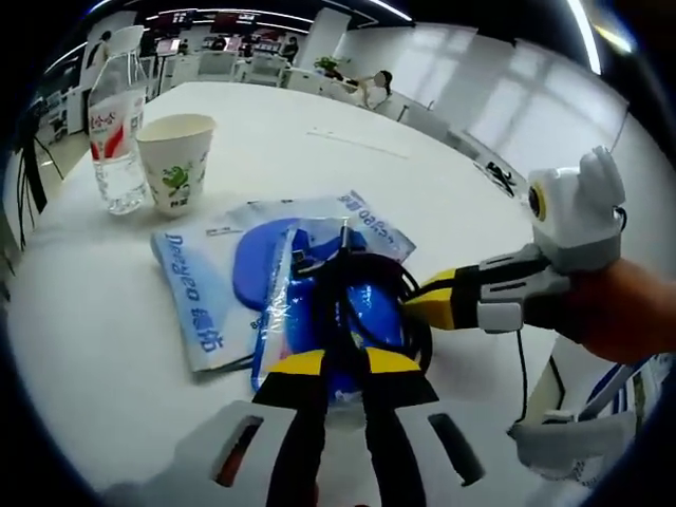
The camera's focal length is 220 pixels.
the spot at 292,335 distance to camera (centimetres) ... 12.6
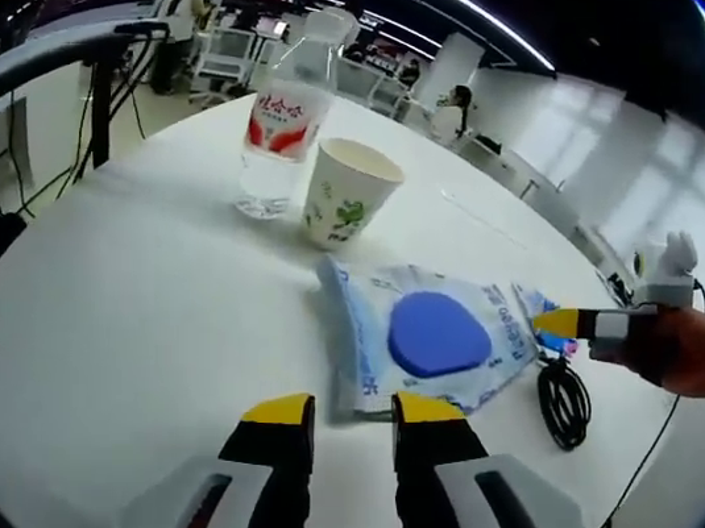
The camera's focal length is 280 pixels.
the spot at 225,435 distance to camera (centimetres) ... 10.8
